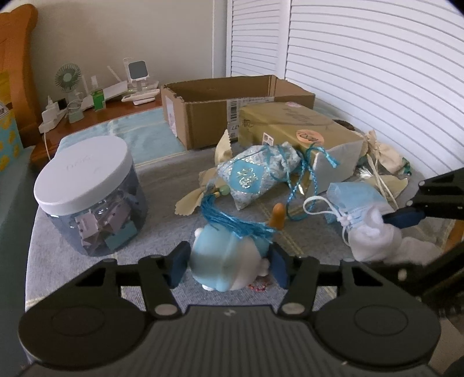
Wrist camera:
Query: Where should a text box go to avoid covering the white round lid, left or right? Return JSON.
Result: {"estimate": "right"}
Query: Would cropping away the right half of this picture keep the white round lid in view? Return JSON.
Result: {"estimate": "yes"}
